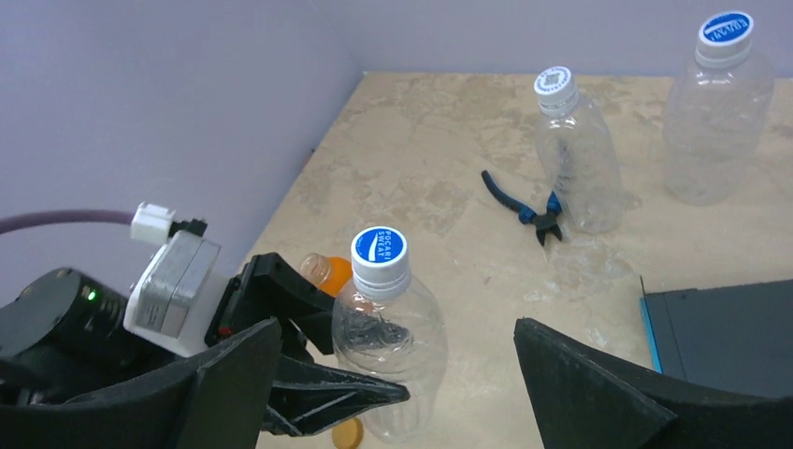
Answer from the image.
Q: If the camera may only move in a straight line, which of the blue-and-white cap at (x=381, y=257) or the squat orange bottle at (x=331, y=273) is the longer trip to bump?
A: The squat orange bottle.
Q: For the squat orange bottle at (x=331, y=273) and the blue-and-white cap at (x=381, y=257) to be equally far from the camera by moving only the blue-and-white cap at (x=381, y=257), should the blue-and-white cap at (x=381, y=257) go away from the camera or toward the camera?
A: Away from the camera.
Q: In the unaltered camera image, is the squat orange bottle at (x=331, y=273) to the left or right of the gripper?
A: Left.
